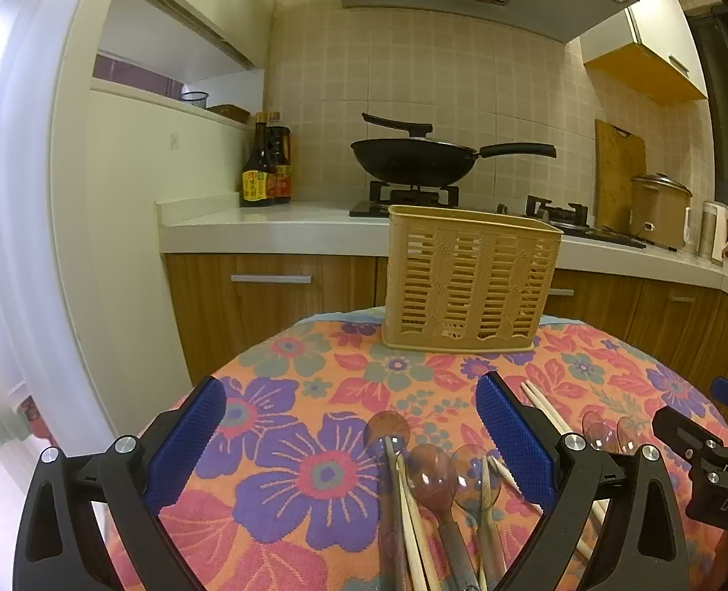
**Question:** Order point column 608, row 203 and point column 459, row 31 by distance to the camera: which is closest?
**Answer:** point column 459, row 31

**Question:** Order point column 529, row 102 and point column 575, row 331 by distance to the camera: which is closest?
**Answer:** point column 575, row 331

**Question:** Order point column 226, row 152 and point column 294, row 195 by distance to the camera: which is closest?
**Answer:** point column 226, row 152

